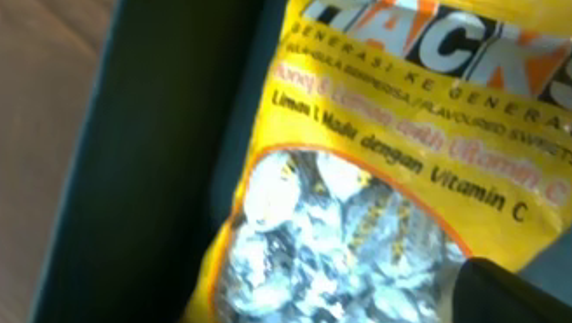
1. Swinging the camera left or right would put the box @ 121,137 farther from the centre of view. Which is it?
right
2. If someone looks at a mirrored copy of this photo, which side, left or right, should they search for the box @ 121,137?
right
